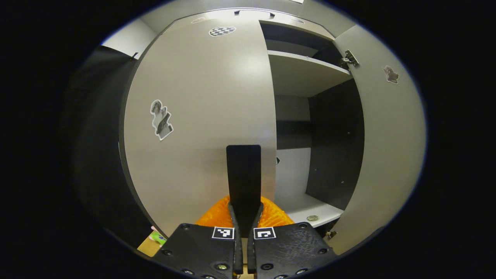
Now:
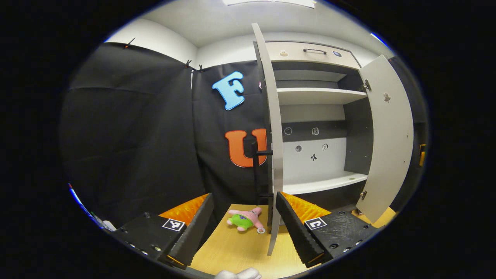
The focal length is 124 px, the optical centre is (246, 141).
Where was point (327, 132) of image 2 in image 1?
[282, 138]
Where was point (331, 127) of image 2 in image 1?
[287, 128]
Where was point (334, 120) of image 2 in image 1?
[293, 119]
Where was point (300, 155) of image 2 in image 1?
hidden
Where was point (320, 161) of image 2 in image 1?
hidden
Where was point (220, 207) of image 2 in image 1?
hidden
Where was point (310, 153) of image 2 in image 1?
hidden
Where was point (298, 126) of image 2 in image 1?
hidden
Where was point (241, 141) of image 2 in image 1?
hidden
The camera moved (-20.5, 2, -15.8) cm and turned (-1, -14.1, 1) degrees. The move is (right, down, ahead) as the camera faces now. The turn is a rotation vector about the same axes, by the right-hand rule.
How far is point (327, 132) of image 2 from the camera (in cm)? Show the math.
In image 1: (282, 138)
Lens distortion: too large to triangulate
Depth by eye ≈ 61.0 cm
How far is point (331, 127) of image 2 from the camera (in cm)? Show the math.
In image 1: (287, 128)
Lens distortion: too large to triangulate
Depth by eye ≈ 60.0 cm
